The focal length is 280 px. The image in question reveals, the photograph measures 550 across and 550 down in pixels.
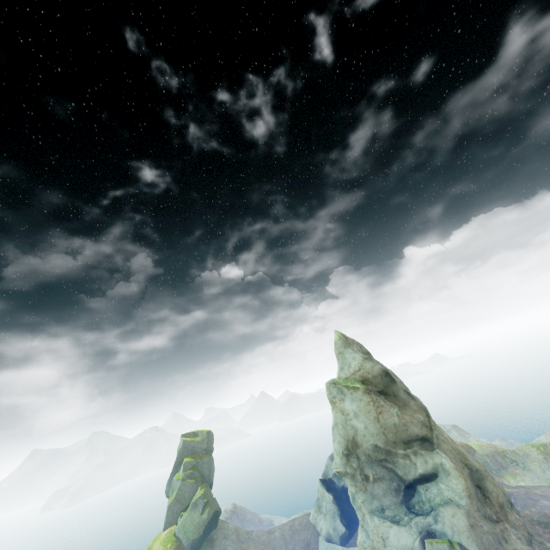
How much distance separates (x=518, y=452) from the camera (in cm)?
5016

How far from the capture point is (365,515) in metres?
30.4

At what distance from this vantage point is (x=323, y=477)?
51.9 meters

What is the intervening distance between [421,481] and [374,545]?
7.98 meters

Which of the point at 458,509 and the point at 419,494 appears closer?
the point at 458,509

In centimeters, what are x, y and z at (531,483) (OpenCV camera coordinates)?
(4224, 3431, 4528)

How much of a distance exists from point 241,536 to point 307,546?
38.0ft

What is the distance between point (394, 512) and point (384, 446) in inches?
238

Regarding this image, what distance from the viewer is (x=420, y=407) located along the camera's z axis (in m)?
34.5

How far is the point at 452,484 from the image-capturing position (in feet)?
92.7

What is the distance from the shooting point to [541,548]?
24.7 m

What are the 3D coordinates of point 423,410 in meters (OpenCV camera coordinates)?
(18.51, 16.90, 34.34)

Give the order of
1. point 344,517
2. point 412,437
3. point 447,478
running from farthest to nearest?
point 344,517 → point 412,437 → point 447,478

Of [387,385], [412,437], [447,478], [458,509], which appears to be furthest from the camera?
[387,385]

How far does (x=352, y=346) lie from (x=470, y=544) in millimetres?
22578

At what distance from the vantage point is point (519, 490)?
139 ft

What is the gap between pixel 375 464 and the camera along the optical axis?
32375 millimetres

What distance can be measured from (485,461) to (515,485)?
4830 mm

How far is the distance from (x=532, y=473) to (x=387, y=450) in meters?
36.5

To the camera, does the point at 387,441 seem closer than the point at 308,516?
Yes

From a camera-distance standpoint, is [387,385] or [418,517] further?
[387,385]

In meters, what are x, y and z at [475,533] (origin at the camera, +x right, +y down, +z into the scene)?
(18.09, 23.29, 24.80)

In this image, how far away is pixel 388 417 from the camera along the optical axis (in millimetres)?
33500
